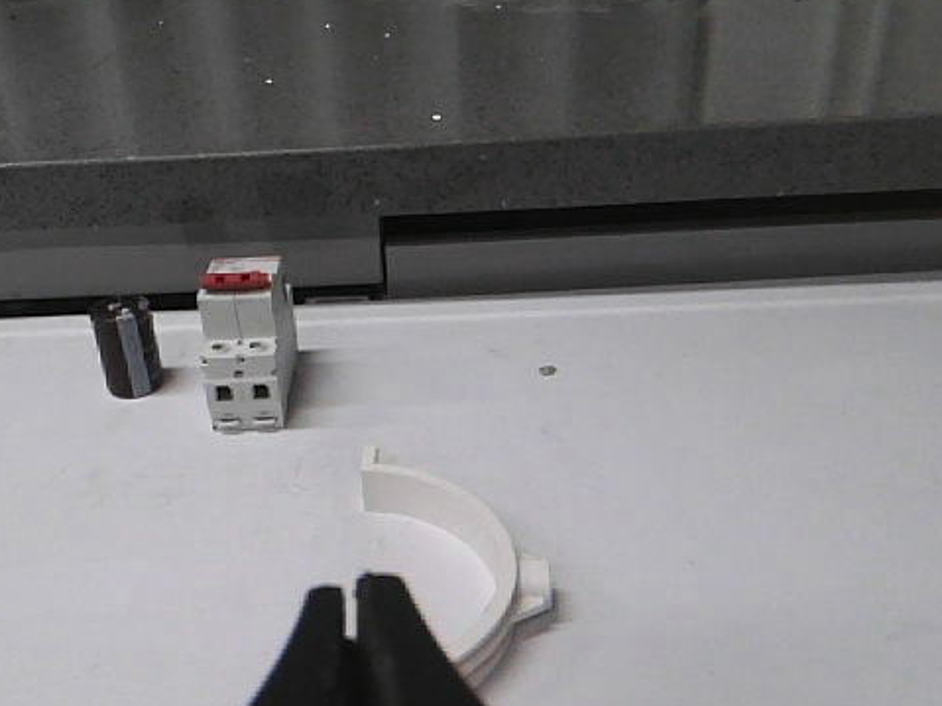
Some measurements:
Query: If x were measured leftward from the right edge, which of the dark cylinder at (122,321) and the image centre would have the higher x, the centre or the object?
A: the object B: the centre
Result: A: the object
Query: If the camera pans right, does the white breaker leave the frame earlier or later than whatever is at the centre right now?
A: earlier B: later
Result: A: earlier
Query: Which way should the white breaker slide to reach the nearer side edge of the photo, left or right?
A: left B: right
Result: A: left
